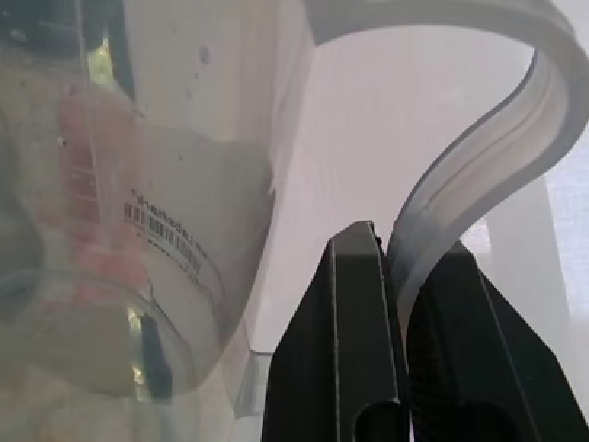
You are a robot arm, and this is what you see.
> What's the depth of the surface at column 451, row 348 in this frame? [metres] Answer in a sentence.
Along the camera's viewing axis, the surface at column 451, row 348 is 0.066 metres out.
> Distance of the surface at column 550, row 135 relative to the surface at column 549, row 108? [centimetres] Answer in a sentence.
distance from the surface at column 549, row 108 to the surface at column 550, row 135 is roughly 0.4 centimetres
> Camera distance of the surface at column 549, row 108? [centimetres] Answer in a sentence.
From where the picture was taken, the surface at column 549, row 108 is about 7.6 centimetres away.
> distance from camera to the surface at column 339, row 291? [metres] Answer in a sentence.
From where the picture was taken, the surface at column 339, row 291 is about 0.074 metres away.
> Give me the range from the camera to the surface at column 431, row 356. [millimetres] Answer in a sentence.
The z-distance from the camera to the surface at column 431, row 356 is 69 millimetres.
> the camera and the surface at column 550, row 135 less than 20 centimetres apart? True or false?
True.
